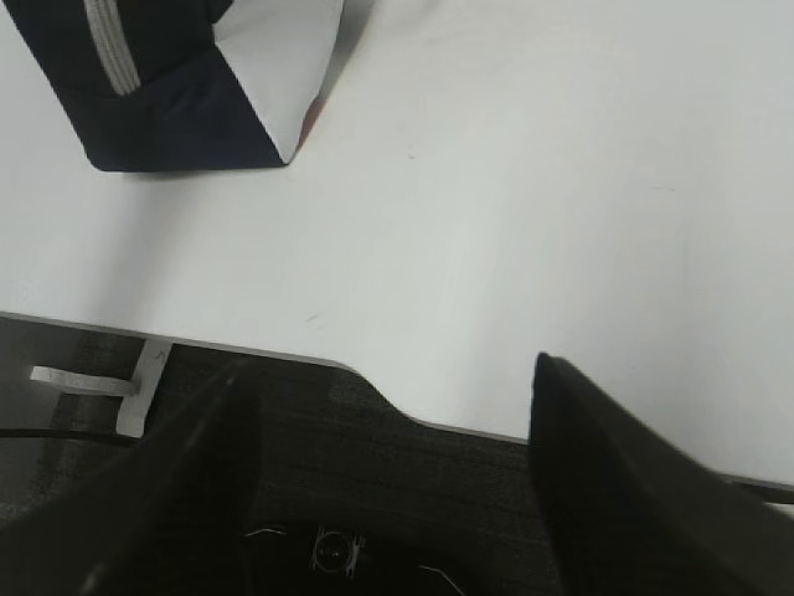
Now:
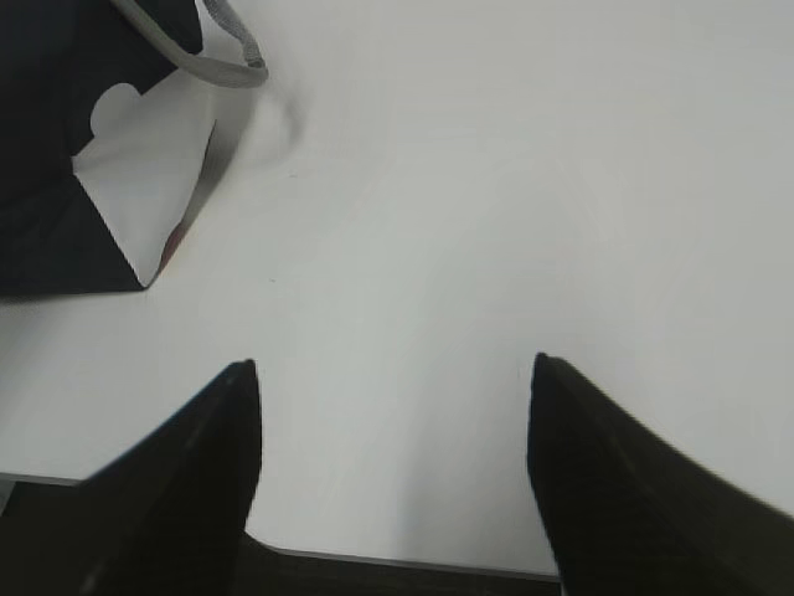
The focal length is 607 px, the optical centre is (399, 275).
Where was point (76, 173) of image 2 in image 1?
[217, 42]
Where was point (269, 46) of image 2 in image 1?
out of view
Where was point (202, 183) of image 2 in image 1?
[337, 52]
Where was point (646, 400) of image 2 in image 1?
out of view
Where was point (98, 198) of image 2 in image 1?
[239, 68]
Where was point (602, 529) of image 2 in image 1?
on the gripper
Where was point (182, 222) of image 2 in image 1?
[320, 95]
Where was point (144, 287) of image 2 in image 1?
[285, 163]
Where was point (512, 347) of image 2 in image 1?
[682, 235]
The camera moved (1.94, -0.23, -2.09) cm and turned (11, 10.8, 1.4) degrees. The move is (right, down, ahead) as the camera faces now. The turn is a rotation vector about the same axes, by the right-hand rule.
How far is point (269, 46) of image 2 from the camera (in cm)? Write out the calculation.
In image 1: out of view, so can't triangulate
Depth ≈ 57.7 cm
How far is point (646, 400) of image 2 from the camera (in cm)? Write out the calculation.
In image 1: out of view, so can't triangulate
Depth ≈ 34.9 cm
